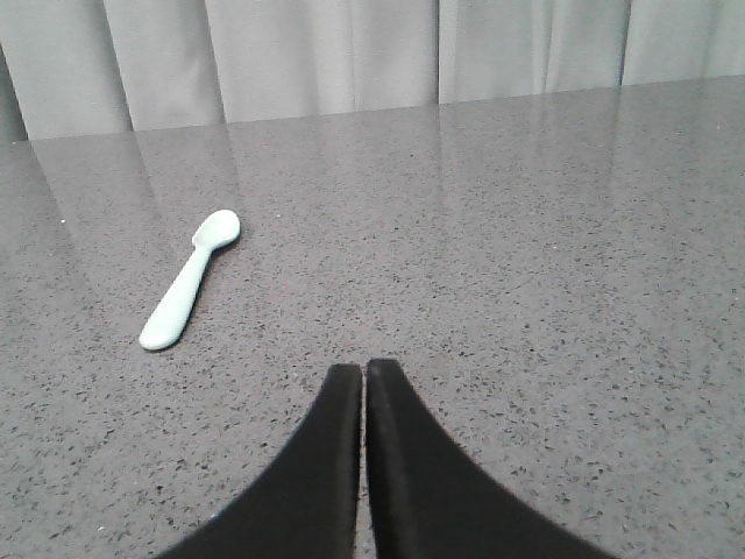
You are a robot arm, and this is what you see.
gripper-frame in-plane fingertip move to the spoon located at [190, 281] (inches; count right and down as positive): [-3.9, 3.0]
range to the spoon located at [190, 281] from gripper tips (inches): 10.2
